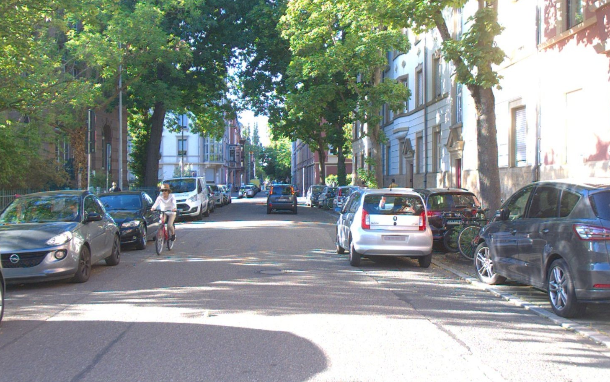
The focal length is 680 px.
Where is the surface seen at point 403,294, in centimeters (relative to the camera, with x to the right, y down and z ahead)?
(145, 145, 989)

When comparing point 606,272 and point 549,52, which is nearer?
point 606,272

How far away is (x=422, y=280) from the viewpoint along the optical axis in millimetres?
11460

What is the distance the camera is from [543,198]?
9.30 meters

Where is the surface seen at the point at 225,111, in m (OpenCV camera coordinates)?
(-6.58, -6.19, 55.95)

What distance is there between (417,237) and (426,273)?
33.5 inches

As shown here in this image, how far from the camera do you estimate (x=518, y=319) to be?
8.14 m

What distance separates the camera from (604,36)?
13946 mm

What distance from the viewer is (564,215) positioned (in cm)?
856

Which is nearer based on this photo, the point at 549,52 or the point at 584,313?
the point at 584,313

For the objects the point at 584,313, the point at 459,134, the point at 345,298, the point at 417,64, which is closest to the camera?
the point at 584,313

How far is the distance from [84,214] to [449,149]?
1846cm

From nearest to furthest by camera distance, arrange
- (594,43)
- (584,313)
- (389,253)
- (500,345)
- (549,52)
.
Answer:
(500,345) < (584,313) < (389,253) < (594,43) < (549,52)

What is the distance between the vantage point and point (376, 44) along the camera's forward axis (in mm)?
26094

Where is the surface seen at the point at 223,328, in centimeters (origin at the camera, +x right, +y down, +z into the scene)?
(-89, 144, 748)

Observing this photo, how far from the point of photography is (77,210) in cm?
1261

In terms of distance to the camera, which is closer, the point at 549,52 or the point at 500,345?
the point at 500,345

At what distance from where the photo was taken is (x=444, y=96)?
28.5 m

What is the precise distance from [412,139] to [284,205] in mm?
7411

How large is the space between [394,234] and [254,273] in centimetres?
290

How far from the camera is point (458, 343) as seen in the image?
22.2ft

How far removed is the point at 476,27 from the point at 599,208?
20.8ft

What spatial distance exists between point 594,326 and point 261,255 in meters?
8.61
